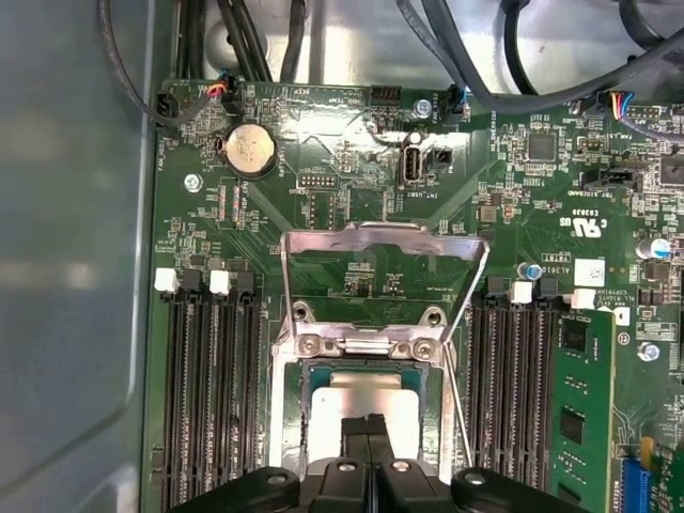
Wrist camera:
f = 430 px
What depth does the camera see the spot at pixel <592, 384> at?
15.3 cm.
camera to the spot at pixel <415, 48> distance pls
19.4 cm.
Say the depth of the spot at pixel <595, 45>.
19.5 cm.
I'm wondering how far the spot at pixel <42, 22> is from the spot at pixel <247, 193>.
8.5 cm.
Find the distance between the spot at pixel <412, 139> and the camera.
16.7 cm.
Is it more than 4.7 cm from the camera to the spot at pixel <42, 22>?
Yep.
